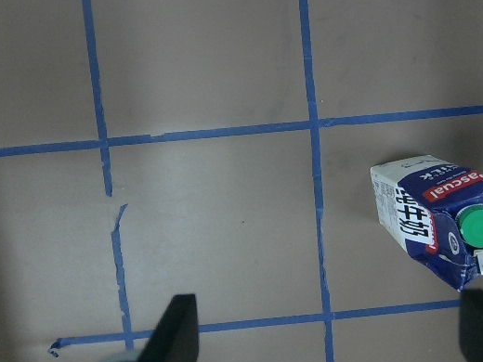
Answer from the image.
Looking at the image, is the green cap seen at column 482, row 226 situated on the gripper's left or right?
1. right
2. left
1. right
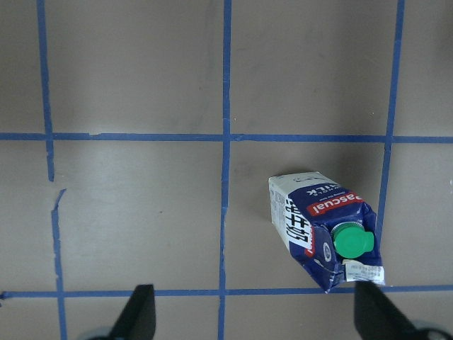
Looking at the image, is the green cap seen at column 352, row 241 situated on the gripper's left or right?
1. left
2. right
2. right
